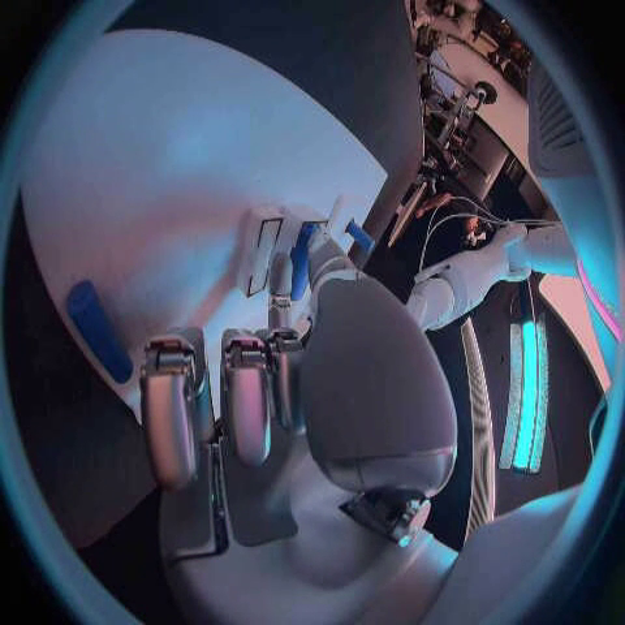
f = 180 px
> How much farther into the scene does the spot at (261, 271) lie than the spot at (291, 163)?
2.7 centimeters.
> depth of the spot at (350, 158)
14.2 centimeters.
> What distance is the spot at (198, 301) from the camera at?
10.7 centimeters.
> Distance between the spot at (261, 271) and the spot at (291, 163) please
6.5 centimeters.
